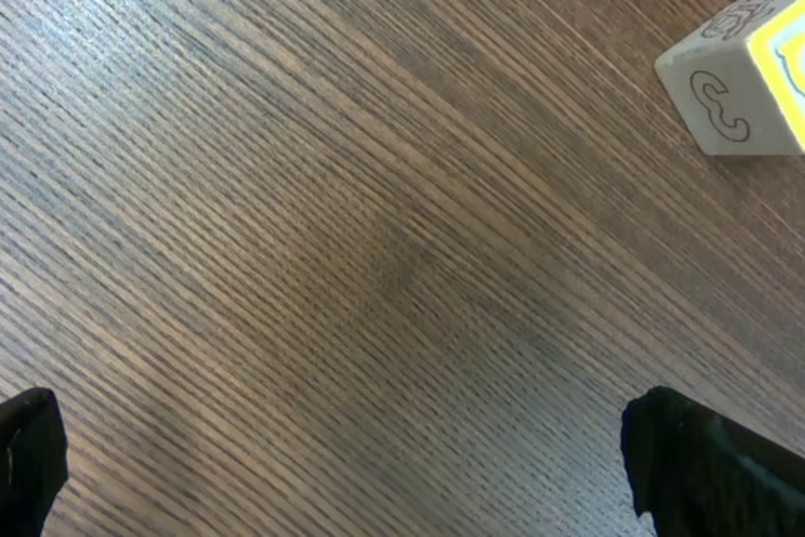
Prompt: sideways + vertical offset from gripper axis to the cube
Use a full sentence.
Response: Lining up the fingers on the cube means moving them 0.092 m right and 0.045 m up.

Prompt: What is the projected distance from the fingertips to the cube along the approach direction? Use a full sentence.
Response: Along the gripper's pointing direction, the cube lies ahead of the fingertips by 0.055 m.

